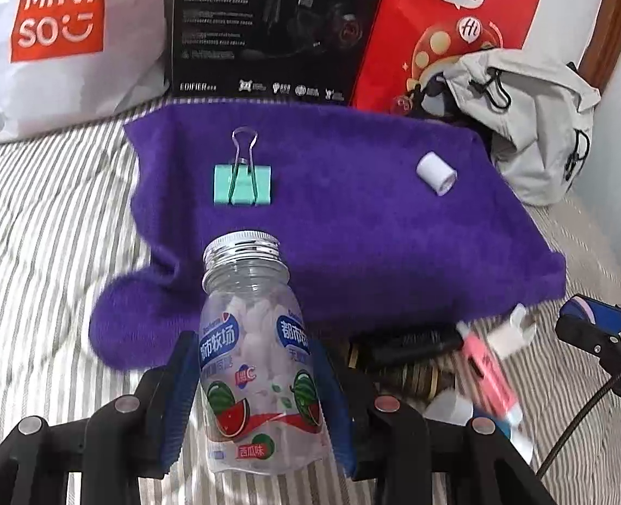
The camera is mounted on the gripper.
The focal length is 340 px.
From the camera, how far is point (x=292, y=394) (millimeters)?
approximately 84 millimeters
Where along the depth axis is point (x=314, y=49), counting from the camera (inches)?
approximately 12.1 inches
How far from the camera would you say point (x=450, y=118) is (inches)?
approximately 15.6 inches
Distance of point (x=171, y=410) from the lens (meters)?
approximately 0.070 meters
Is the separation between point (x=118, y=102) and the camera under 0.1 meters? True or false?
false
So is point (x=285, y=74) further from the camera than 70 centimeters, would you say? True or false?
false
